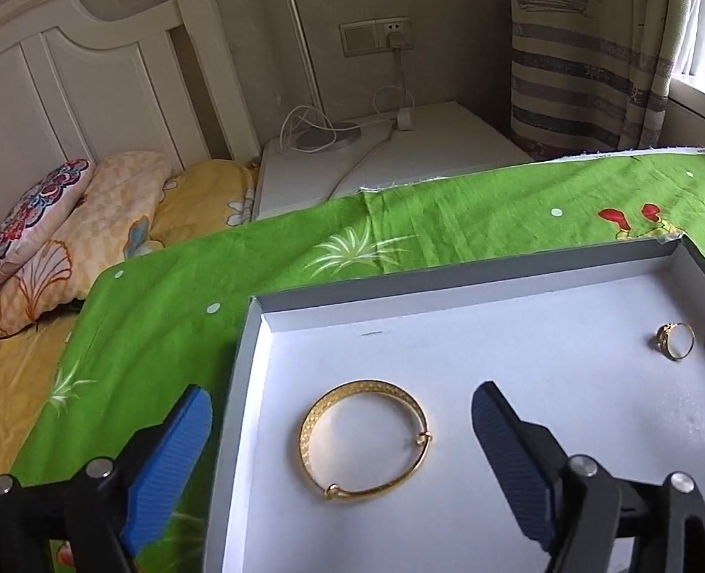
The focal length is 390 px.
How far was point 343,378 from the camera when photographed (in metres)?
0.200

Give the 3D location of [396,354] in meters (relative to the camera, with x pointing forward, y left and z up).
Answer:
(0.206, -0.024, -0.037)

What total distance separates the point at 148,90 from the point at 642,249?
0.980 metres

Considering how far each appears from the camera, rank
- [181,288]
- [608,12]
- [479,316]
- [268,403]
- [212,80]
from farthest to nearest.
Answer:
[212,80]
[608,12]
[181,288]
[479,316]
[268,403]

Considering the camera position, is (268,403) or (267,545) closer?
(267,545)

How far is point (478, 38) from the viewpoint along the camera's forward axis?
2.659ft

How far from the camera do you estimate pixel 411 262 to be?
0.867 feet

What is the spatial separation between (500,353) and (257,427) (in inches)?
5.23

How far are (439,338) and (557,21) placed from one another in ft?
2.278

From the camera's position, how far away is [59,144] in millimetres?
762

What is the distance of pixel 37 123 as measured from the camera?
2.311 ft

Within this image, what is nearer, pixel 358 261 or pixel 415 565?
pixel 415 565

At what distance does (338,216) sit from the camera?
318 millimetres

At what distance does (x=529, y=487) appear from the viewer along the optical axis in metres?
0.070

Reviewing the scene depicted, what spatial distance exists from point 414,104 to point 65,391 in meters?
0.959

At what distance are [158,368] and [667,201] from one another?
1.463ft

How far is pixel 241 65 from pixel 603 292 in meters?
0.892

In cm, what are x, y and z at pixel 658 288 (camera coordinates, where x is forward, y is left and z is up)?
(19.7, -20.4, -0.1)

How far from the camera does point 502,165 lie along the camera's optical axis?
2.087 ft

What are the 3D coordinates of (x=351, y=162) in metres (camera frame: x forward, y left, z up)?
(0.723, 0.001, 0.242)

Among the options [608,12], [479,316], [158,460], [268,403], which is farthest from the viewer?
[608,12]

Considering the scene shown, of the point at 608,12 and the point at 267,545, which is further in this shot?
the point at 608,12

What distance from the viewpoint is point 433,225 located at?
287 mm
